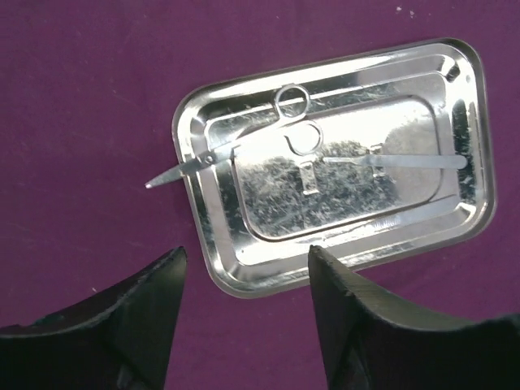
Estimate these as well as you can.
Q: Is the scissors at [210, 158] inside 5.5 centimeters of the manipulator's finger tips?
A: nope
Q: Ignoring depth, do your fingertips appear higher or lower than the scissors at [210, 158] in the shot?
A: lower
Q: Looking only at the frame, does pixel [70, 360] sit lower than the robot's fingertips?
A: yep
